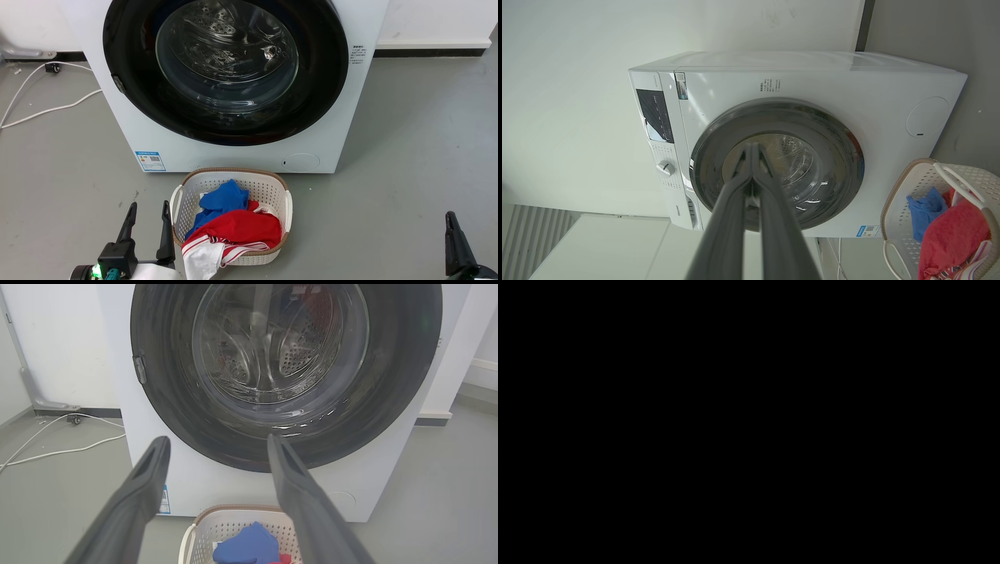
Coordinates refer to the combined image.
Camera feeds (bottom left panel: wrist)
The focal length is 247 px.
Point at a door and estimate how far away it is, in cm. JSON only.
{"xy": [403, 352], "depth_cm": 38.9}
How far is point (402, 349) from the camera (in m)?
0.388
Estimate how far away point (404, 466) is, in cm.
90.5
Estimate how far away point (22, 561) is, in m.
0.574
